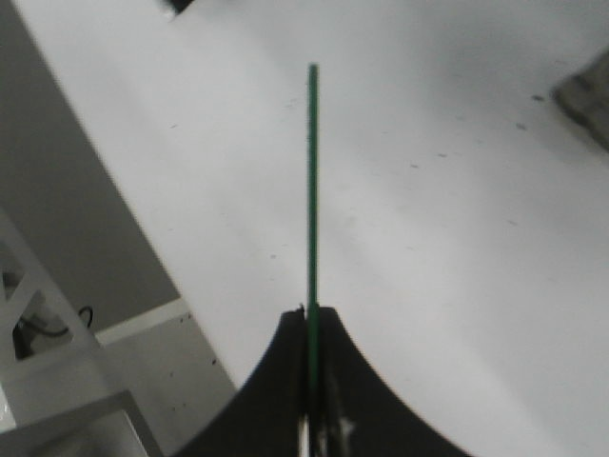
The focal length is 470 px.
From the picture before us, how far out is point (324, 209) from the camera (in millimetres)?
257

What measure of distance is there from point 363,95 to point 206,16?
0.427ft

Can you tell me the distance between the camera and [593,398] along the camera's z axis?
0.640ft

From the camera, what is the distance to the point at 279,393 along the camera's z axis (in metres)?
0.077

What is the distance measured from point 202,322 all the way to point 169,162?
4.15 inches

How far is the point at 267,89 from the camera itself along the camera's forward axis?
0.937 ft

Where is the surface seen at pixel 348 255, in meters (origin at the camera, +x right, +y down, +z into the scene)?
(0.025, 0.020, 0.247)

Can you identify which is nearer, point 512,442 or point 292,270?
point 512,442

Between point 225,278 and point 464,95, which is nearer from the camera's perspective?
point 464,95

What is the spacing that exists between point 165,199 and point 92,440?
296 millimetres

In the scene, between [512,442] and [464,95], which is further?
[464,95]

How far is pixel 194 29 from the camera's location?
317 millimetres

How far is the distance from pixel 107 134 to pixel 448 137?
232 mm

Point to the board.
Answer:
(311, 182)

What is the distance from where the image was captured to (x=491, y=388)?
0.210 metres

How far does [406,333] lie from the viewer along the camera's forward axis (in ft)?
0.750

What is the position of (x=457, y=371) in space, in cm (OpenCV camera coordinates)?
(7.2, 7.1, 21.7)

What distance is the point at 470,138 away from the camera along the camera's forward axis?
0.232m
